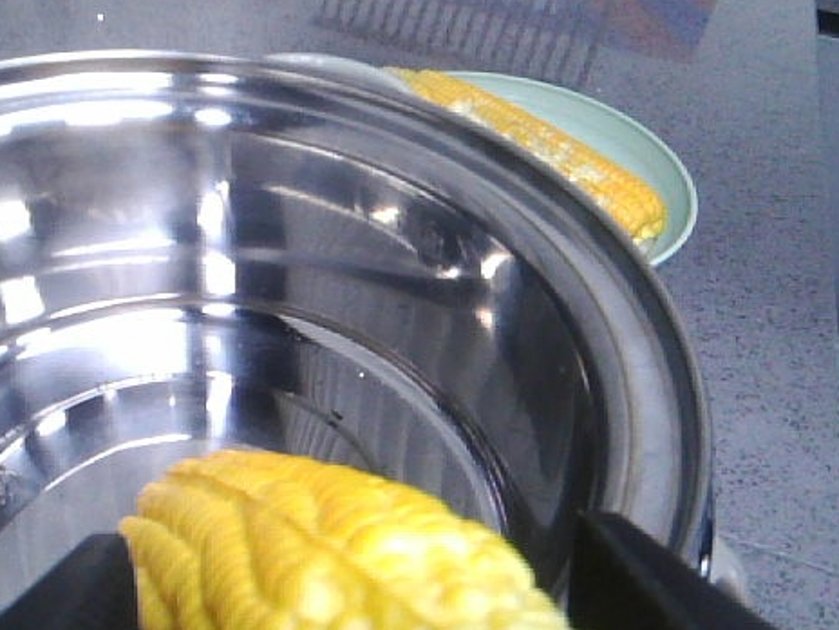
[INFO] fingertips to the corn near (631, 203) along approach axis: 0.303 m.
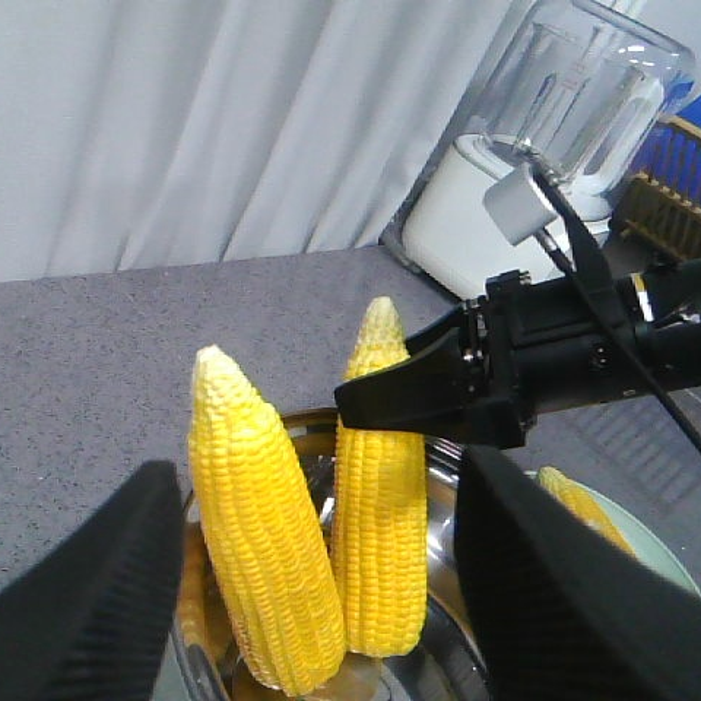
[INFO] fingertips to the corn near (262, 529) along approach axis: 0.133 m.
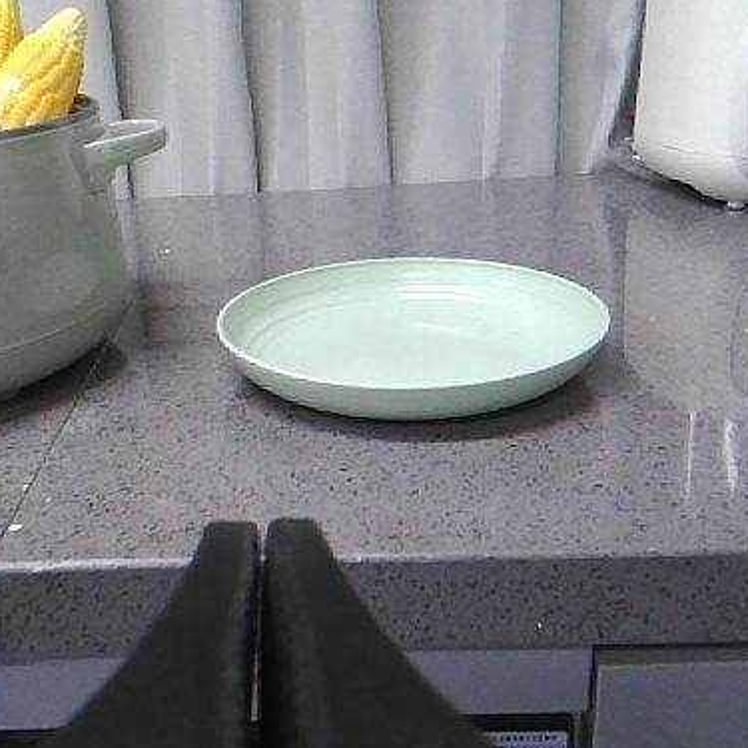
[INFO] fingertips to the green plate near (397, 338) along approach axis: 0.393 m.
